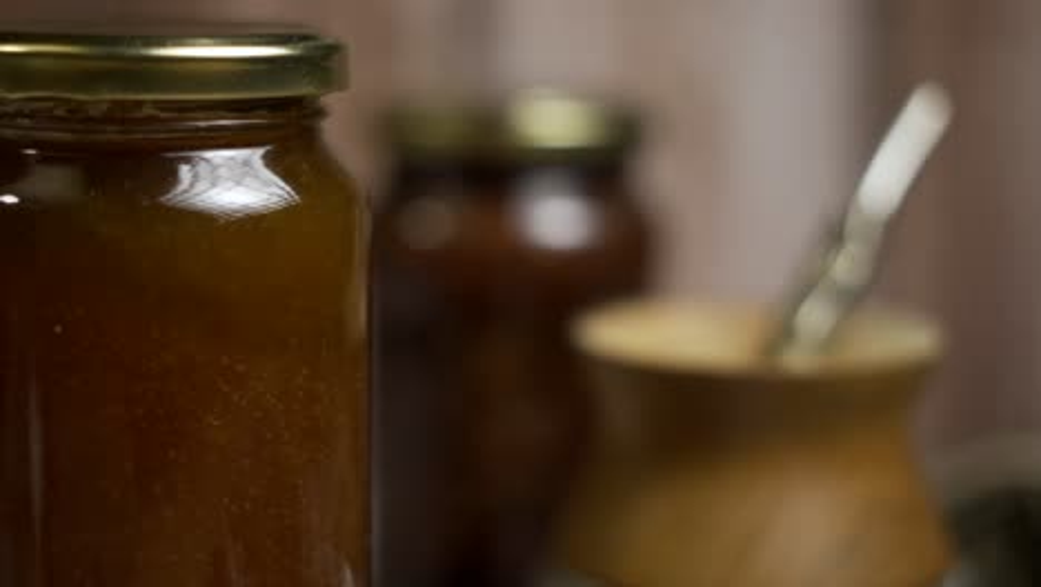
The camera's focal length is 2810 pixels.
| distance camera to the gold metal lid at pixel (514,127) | 728 mm |
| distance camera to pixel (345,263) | 534 mm |
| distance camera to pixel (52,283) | 511 mm |
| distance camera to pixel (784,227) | 855 mm |
